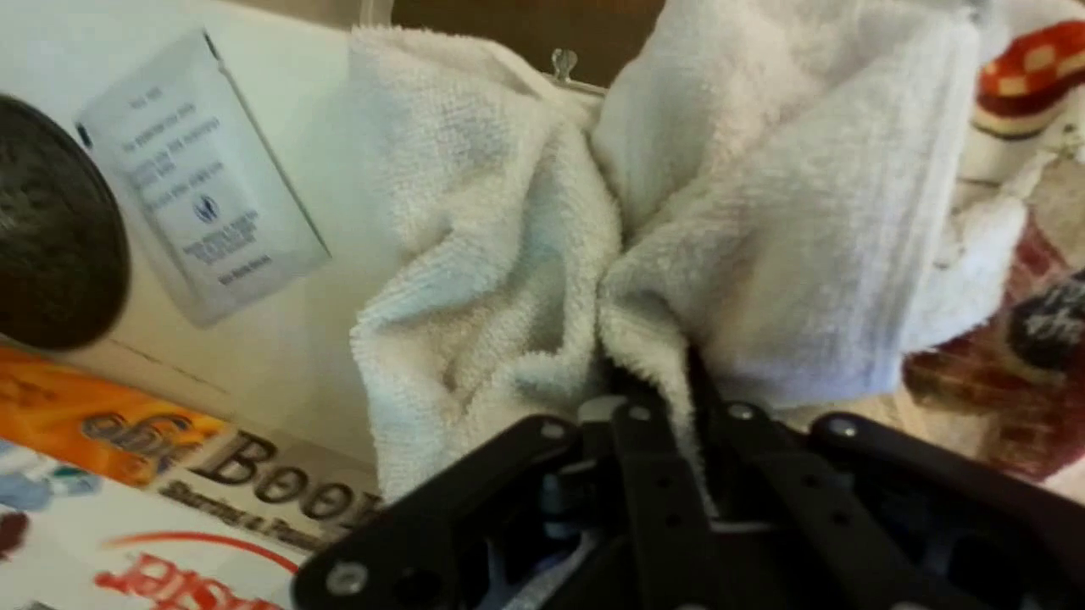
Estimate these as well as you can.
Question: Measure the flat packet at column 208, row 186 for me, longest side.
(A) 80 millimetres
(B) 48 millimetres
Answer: A

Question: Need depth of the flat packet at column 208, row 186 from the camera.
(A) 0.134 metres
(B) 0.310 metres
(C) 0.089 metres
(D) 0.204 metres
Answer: D

